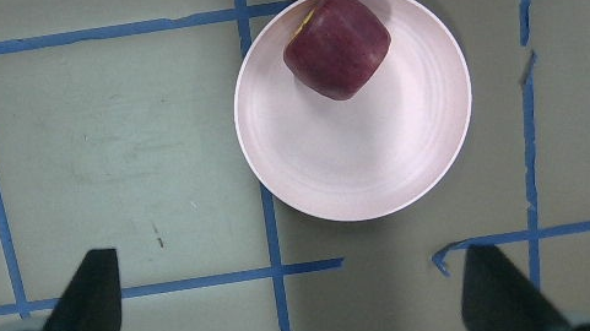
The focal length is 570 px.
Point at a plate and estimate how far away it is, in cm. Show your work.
Position in the image: (361, 150)
Endpoints: (268, 188), (437, 19)
Size in the image = sqrt((437 - 268)^2 + (188 - 19)^2) = 239 px
Actual size: about 19.4 cm
Distance = focal length * actual size / size in the image = 570 * 19.4 / 239 = 46.3 cm
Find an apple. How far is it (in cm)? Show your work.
Position in the image: (339, 44)
Endpoints: (310, 87), (366, 7)
Size in the image = sqrt((366 - 310)^2 + (87 - 7)^2) = 98 px
Actual size: about 7.2 cm
Distance = focal length * actual size / size in the image = 570 * 7.2 / 98 = 41.9 cm
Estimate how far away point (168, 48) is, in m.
0.484
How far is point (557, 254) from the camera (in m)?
0.530
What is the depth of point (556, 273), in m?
0.534
